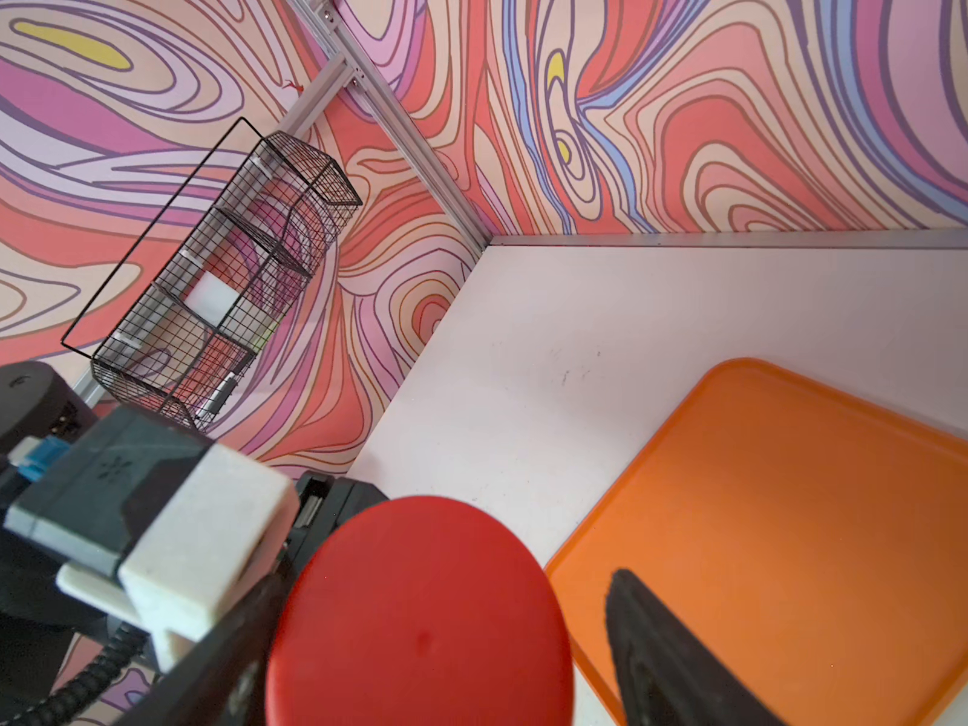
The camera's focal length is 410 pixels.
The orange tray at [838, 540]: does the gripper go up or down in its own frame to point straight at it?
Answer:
Down.
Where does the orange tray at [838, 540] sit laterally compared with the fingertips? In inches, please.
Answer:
Right 11.4 inches.
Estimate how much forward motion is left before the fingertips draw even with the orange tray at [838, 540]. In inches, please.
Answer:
6.1 inches.
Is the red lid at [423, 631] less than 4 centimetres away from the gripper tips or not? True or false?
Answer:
True.
